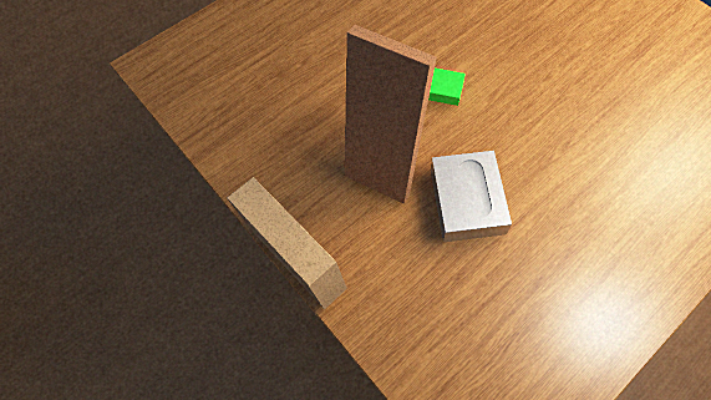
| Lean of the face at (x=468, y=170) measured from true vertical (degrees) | 89 degrees |
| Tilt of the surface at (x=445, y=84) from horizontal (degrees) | 0 degrees |
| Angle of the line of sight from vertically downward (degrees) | 26 degrees |
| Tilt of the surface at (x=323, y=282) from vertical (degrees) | 1 degree |
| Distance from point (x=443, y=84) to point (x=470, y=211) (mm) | 238 mm |
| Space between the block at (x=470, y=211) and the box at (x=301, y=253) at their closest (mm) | 154 mm |
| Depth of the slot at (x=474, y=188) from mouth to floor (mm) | 5 mm |
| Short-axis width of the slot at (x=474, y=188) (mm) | 38 mm |
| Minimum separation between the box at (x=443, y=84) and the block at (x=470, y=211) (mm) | 115 mm |
